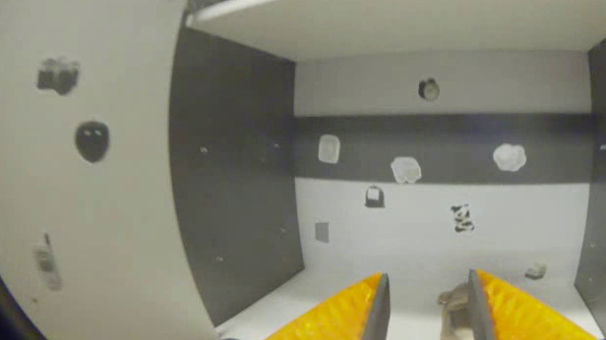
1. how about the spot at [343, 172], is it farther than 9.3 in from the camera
yes
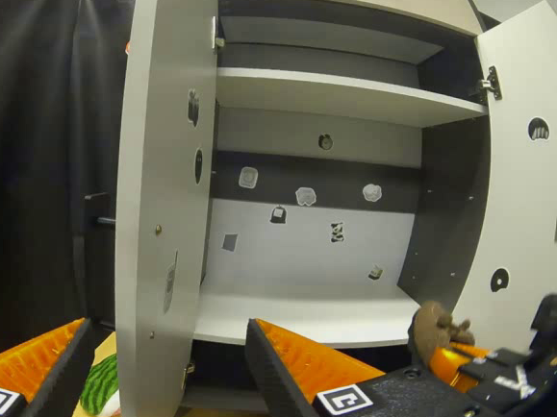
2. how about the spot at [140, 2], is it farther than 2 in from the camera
yes
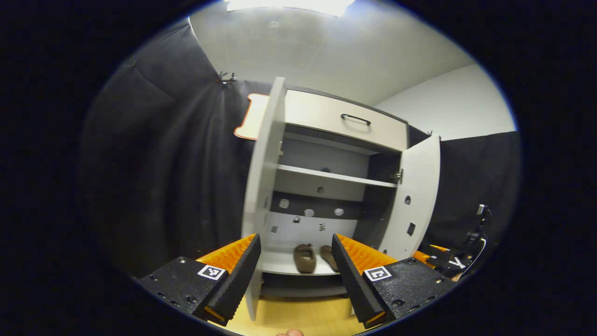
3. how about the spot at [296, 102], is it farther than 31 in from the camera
no
